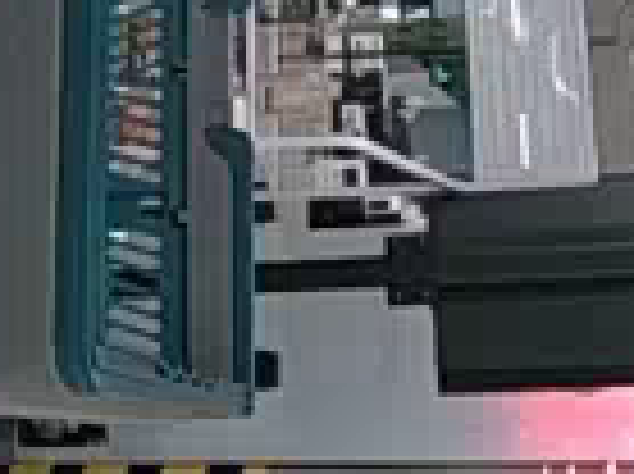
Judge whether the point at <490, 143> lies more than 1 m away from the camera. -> Yep.
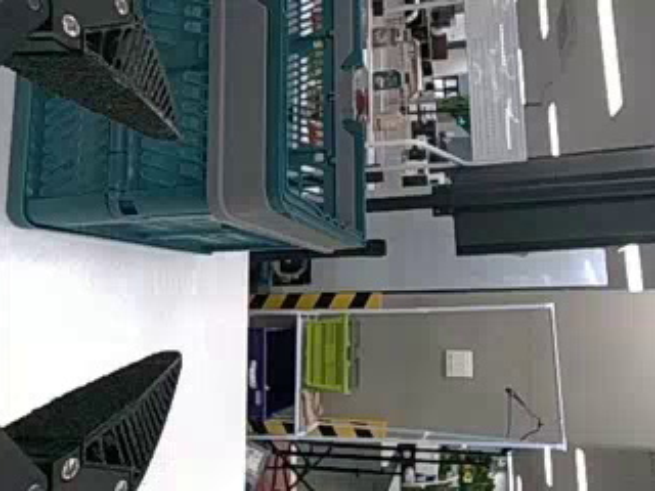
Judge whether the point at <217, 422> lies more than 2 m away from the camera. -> Nope.
